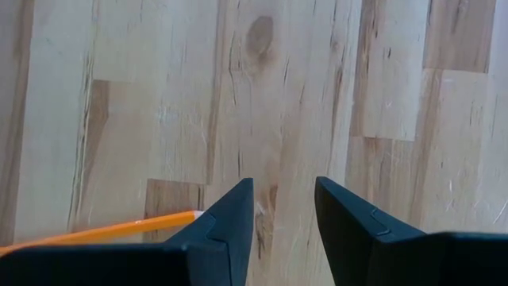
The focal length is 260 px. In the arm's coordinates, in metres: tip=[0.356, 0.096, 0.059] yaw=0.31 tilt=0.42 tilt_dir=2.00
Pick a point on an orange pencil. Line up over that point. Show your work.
Orange pencil: at (103, 233)
Spot straight below the gripper: (279, 177)
Gap right in the image ≈ -0.118 m
Gap up in the image ≈ -0.039 m
Image right, in the arm's axes = (cos(yaw), sin(yaw)) = (cos(0.31), sin(0.31)) = (0.952, 0.305)
Image up, in the arm's axes = (-sin(yaw), cos(yaw)) = (-0.305, 0.952)
Move = gap right × image right + gap up × image up = -0.118 × (0.952, 0.305) + (-0.039) × (-0.305, 0.952) = (-0.100, -0.073) m
Goal = tip + move = (0.356, 0.096) + (-0.100, -0.073) = (0.256, 0.023) m
Length of the move = √((-0.100)² + (-0.073)²) = 0.124 m
Lined up to begin with (within 0.02 m)? 0.124 ≥ 0.02, so no
